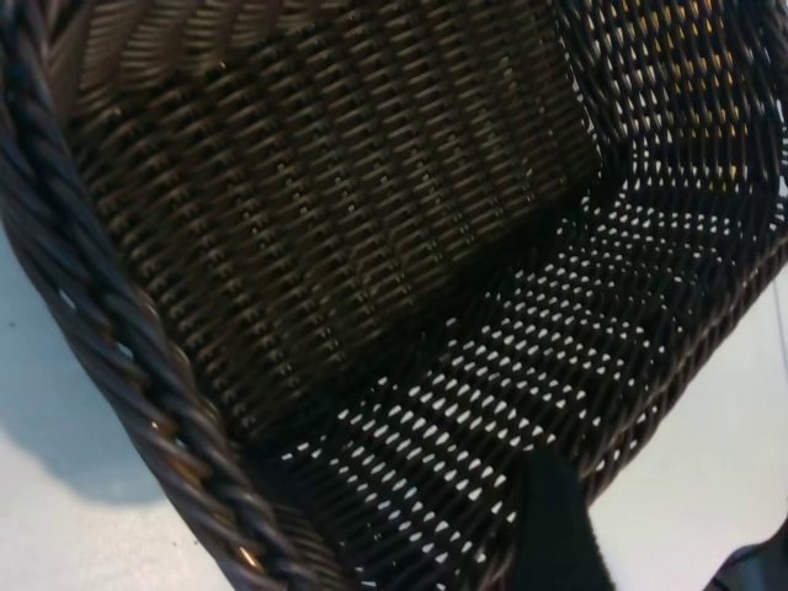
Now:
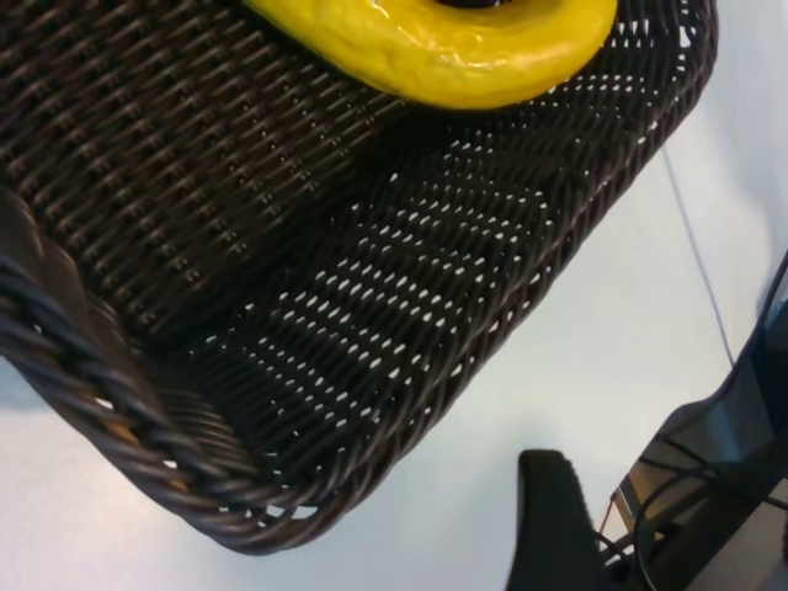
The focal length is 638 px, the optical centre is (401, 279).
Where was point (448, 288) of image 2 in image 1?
[551, 423]
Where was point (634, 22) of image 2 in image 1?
[733, 167]
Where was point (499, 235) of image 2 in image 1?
[600, 370]
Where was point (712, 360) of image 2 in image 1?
[770, 492]
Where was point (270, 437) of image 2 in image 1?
[369, 566]
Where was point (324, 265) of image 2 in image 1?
[419, 380]
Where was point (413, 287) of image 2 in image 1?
[512, 415]
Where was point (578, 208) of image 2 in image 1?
[685, 352]
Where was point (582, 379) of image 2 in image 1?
[644, 505]
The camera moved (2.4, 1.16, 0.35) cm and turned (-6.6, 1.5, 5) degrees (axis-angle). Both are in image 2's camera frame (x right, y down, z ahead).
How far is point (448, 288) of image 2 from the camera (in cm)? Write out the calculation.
Match in image 1: (551, 423)
Lens distortion: small
With the camera's turn undone = (551, 423) rotated by (6.6, -1.5, -5) degrees = (539, 334)
Parallax in x = 539 - 448 = 91 px
Pixels from centre = 539 - 401 = 138 px
Depth = (focal length * move right - pixels from centre * move ahead) / parallax = (638 * 2.4 - 138 * 0.35) / 91 = (1531.2 - 48.3) / 91 = 1482.9 / 91 = 16.3 cm
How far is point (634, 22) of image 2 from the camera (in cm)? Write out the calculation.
Match in image 1: (733, 167)
Lens distortion: small
With the camera's turn undone = (733, 167) rotated by (6.6, -1.5, -5) degrees = (707, 63)
Parallax in x = 707 - 634 = 73 px
Pixels from centre = 707 - 401 = 306 px
Depth = (focal length * move right - pixels from centre * move ahead) / parallax = (638 * 2.4 - 306 * 0.35) / 73 = (1531.2 - 107.1) / 73 = 1424.1 / 73 = 19.5 cm
